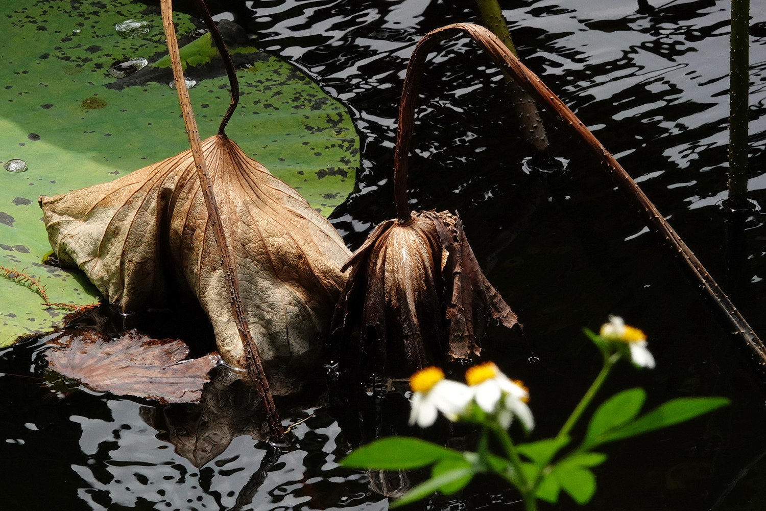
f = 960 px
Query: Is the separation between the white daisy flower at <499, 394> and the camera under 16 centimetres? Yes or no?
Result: no
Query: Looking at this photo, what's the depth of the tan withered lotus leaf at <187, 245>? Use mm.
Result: It's roughly 780 millimetres from the lens.
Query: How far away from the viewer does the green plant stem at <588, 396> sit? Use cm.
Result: About 34.2 centimetres.
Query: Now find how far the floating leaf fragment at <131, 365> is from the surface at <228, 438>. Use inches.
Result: Best guess: 4.5 inches.
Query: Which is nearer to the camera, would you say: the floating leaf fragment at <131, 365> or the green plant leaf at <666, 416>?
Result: I'd say the green plant leaf.
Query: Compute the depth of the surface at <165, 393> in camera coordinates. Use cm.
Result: Looks like 70.1 centimetres.
